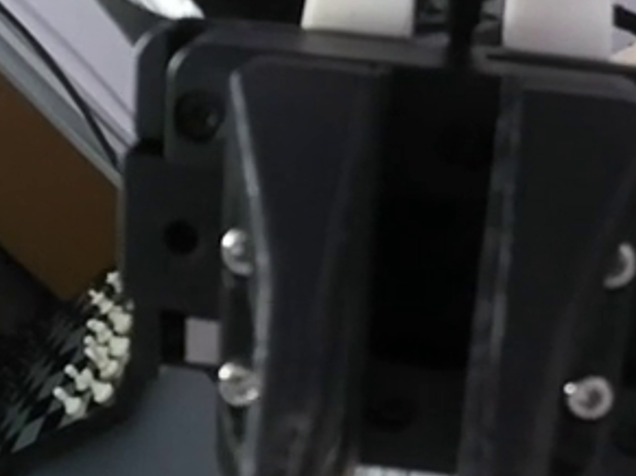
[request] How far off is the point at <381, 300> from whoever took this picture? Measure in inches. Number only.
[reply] 6.9
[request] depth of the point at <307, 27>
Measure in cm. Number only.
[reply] 18.9
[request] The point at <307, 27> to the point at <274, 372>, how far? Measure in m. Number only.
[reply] 0.090
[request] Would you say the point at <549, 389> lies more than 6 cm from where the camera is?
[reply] Yes.
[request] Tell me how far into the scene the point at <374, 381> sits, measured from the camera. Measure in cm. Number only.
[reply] 17.6
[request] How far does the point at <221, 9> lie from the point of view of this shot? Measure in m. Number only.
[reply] 0.245
